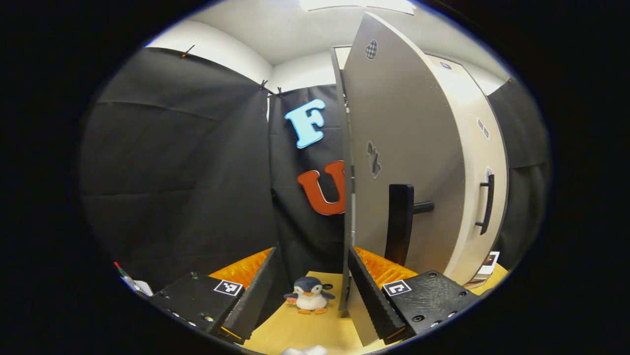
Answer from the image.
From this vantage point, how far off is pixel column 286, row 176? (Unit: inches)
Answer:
38.7 in
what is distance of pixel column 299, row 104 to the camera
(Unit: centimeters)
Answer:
96.8 cm
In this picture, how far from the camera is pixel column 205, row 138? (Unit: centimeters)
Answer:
57.5 cm
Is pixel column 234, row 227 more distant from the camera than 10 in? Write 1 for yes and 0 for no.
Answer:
1
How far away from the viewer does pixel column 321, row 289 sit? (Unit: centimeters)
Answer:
47.4 cm
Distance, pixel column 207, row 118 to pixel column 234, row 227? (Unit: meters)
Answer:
0.626 m
